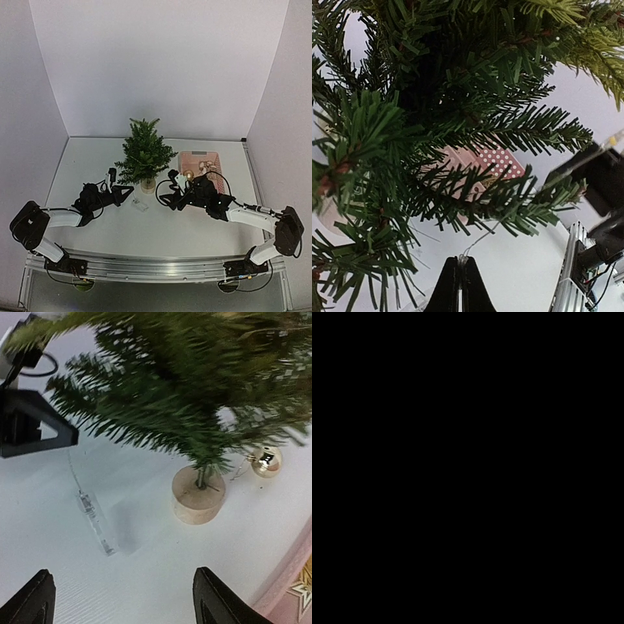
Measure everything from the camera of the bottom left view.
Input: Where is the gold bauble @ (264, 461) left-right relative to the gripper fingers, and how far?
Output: 0.221 m right.
